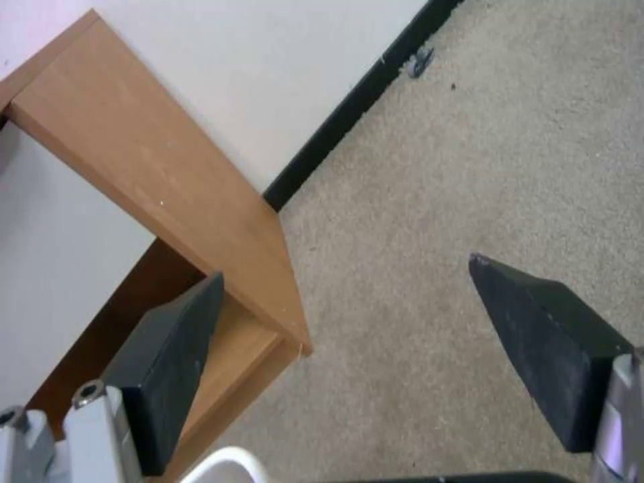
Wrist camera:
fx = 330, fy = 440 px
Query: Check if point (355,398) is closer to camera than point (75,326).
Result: no
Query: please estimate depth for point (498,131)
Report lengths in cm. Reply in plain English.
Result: The picture puts point (498,131) at a depth of 54.1 centimetres.
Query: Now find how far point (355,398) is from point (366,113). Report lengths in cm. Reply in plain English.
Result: The distance of point (366,113) from point (355,398) is about 50.7 centimetres.
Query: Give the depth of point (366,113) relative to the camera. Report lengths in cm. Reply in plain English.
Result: The camera is separated from point (366,113) by 78.2 centimetres.
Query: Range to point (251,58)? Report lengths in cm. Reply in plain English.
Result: The camera is separated from point (251,58) by 65.1 centimetres.
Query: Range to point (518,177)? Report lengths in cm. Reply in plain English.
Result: The camera sees point (518,177) at a depth of 48.4 centimetres.
